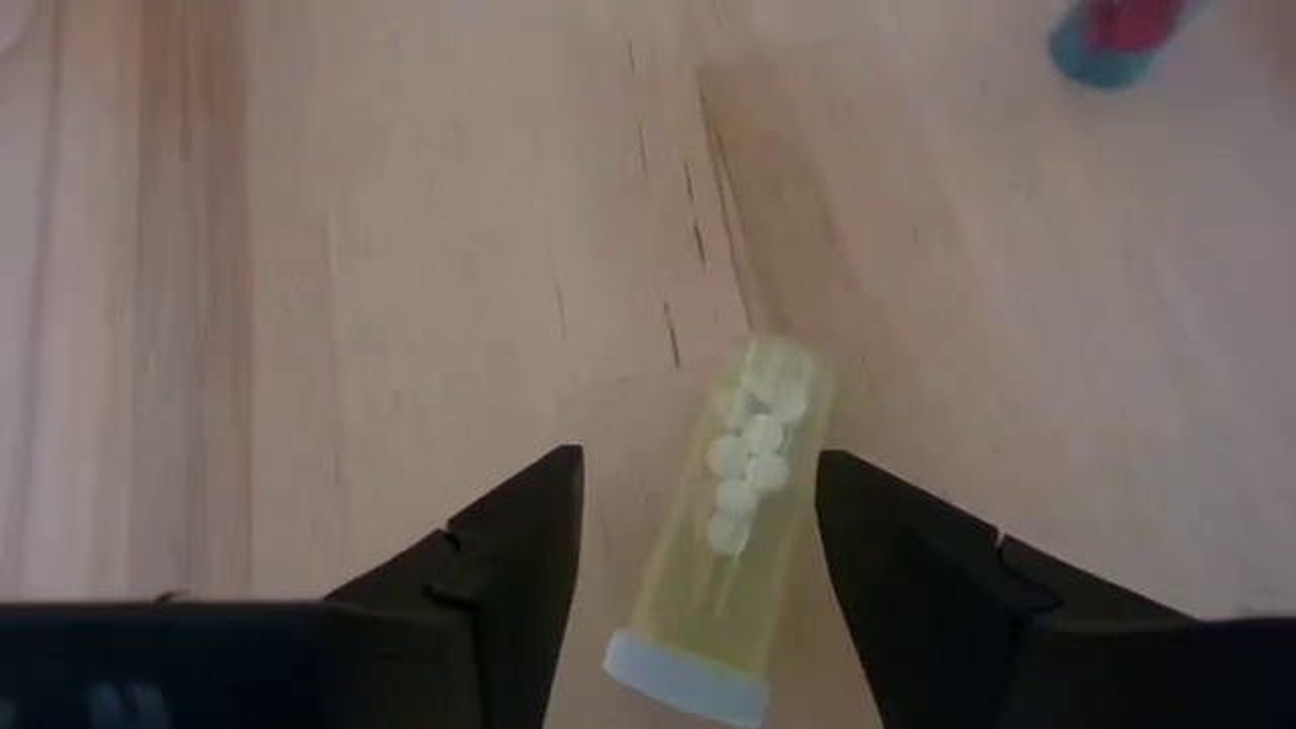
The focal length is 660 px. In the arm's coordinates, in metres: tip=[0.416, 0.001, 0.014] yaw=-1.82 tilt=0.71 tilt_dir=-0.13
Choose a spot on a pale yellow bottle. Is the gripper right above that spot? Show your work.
Pale yellow bottle: pixel (744, 519)
Where the gripper would land: (714, 503)
Gap right in the picture: about 0.006 m
Gap up in the picture: about -0.003 m
Picture right, in the arm's axes = (cos(yaw), sin(yaw)) = (cos(-1.82), sin(-1.82)) = (-0.247, -0.969)
Picture up, in the arm's axes = (-sin(yaw), cos(yaw)) = (0.969, -0.247)
Move = gap right * picture right + gap up * picture up = 0.006 * (-0.247, -0.969) + (-0.003) * (0.969, -0.247) = (-0.004, -0.005) m
Goal = tip + move = (0.416, 0.001) + (-0.004, -0.005) = (0.412, -0.004) m
Distance to move = sqrt((-0.004)^2 + (-0.005)^2) = 0.006 m
Lined up (within 0.02 m)? 0.006 < 0.02, so yes
